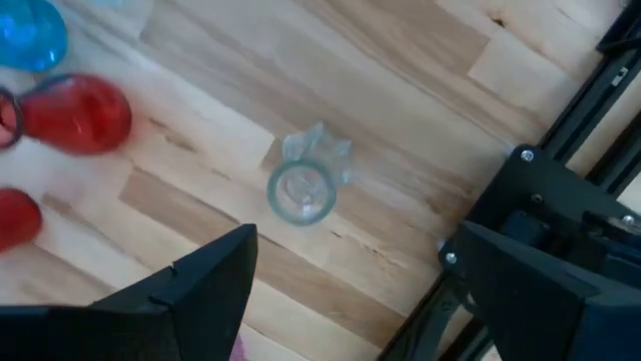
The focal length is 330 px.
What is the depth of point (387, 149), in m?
0.293
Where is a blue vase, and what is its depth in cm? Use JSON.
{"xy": [32, 24], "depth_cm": 24.9}
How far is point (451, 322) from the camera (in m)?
0.318
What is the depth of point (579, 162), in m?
0.286
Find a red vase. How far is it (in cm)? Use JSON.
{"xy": [21, 216], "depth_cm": 29.8}
